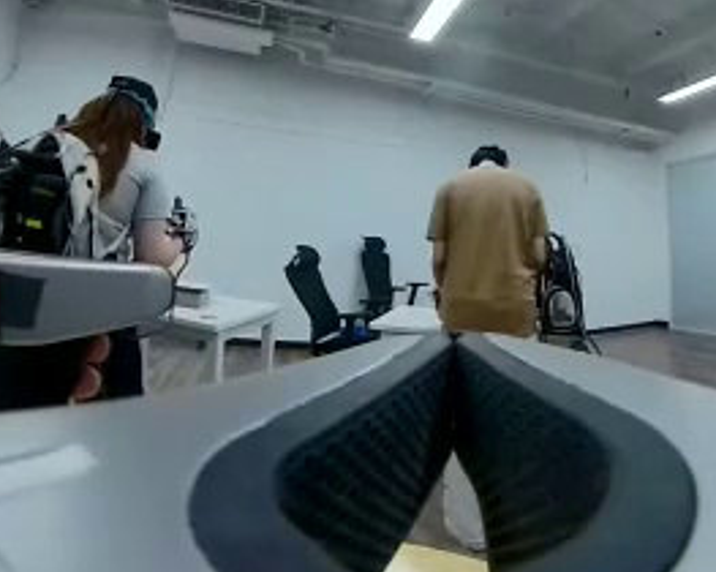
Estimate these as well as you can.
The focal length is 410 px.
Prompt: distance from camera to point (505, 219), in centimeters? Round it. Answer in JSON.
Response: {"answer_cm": 100}

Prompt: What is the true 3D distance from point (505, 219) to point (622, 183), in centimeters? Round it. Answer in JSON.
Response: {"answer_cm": 239}

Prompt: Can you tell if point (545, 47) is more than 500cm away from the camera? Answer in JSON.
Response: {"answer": false}

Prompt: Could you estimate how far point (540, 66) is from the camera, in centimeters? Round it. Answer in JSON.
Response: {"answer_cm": 216}

